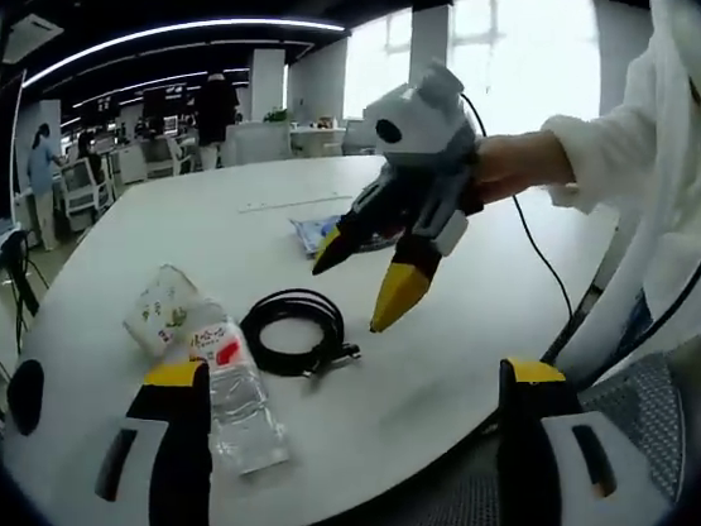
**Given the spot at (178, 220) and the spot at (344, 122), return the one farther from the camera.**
spot at (344, 122)

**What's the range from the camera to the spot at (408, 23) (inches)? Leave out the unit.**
96.5

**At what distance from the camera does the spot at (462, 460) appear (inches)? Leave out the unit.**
6.0

